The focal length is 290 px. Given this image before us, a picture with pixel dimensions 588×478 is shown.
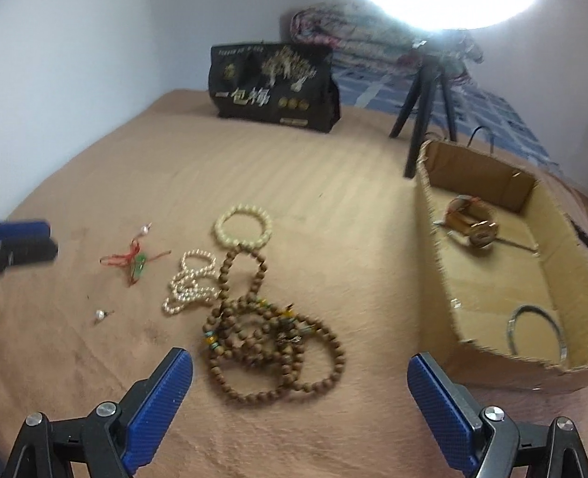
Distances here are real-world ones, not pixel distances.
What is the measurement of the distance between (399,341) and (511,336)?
0.325 feet

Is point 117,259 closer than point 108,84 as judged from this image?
Yes

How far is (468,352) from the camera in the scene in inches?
4.56

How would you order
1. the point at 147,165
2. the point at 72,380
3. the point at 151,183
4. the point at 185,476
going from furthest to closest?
the point at 147,165 → the point at 151,183 → the point at 72,380 → the point at 185,476

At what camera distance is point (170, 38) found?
0.556 meters

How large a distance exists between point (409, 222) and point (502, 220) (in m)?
0.134

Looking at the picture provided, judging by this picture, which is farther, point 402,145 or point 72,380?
point 402,145

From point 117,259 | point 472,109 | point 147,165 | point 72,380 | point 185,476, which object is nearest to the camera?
point 185,476

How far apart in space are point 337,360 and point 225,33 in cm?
94.7

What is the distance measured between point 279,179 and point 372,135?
0.696ft

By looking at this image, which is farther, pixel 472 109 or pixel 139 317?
pixel 472 109

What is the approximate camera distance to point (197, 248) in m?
0.254

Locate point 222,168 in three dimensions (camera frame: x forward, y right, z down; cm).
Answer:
(35.9, -9.2, -9.3)

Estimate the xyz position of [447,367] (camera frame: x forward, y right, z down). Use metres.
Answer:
(0.134, 0.087, 0.070)

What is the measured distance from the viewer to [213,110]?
21.46 inches

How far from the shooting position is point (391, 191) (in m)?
0.319

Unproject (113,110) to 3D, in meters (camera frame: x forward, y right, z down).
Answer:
(0.509, -0.404, -0.304)

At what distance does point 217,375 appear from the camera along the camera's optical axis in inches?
6.45

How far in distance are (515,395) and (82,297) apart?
38.0cm

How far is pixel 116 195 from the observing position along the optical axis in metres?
0.329

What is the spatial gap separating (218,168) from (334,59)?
3.070 ft

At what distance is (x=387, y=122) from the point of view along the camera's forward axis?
0.493 meters

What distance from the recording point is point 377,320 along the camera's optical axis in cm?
19.8
